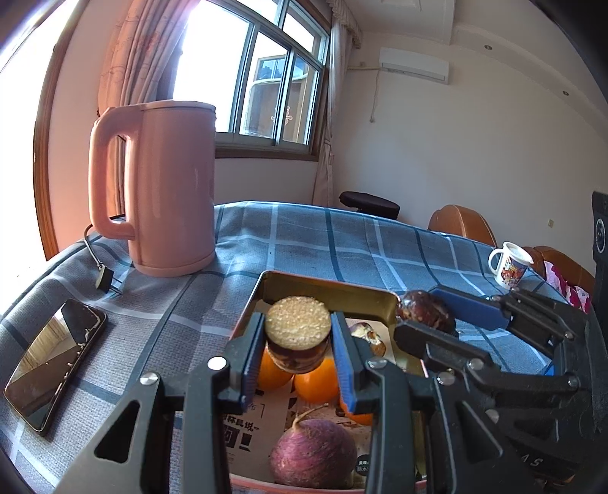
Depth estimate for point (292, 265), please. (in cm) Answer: 35.1
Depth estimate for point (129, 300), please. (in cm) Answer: 21.2
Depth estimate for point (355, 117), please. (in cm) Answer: 218.9
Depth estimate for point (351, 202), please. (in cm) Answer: 206.4
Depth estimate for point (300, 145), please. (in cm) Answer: 202.0
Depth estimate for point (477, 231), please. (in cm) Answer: 113.5
